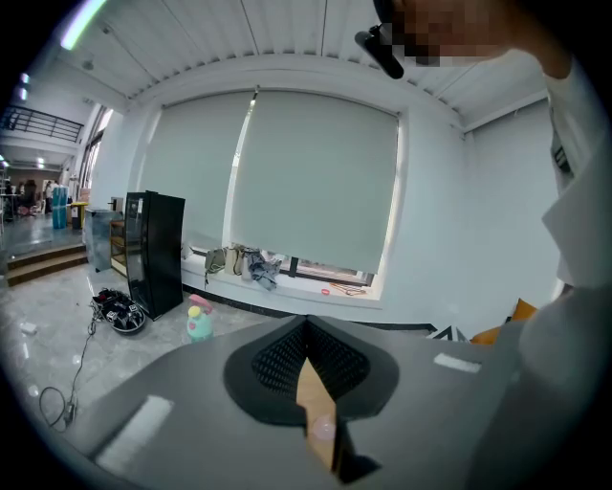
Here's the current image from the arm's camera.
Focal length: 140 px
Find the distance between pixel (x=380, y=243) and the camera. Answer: Roughly 145 cm.
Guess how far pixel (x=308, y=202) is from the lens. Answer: Roughly 143 cm.
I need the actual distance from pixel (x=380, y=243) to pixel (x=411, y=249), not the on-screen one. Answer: Roughly 34 cm.
